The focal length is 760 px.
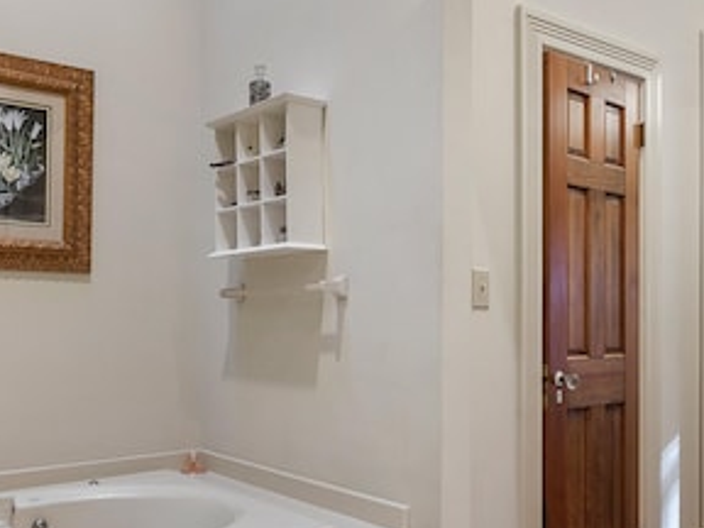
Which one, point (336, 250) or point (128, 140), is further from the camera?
point (128, 140)

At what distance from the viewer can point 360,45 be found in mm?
2443

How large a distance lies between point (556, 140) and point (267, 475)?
1.53 meters

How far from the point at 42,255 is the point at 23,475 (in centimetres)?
80

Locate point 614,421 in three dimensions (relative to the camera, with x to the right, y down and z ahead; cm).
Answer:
(96, 59, 287)

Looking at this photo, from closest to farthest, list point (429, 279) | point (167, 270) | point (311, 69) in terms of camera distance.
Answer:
point (429, 279) < point (311, 69) < point (167, 270)

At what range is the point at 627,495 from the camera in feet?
9.49

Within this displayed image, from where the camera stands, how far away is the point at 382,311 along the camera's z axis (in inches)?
91.1

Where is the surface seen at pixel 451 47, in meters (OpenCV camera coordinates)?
(0.27, -0.59, 2.19)

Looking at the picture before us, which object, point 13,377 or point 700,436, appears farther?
point 700,436

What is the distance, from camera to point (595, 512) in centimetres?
275

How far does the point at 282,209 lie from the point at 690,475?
201 cm

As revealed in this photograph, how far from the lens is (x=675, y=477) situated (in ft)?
10.2

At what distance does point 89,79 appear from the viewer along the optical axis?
2.89 metres

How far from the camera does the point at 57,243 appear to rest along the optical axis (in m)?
2.77

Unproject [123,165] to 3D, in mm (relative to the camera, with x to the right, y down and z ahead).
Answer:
(-912, -389, 2997)

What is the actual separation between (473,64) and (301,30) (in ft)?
2.03

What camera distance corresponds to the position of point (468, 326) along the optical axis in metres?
2.22

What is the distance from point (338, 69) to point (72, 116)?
1.06m

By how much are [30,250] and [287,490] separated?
1261mm

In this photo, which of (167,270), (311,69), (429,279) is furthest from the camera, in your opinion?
(167,270)

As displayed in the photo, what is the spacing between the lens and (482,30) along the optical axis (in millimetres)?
2525

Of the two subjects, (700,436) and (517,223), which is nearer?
(517,223)
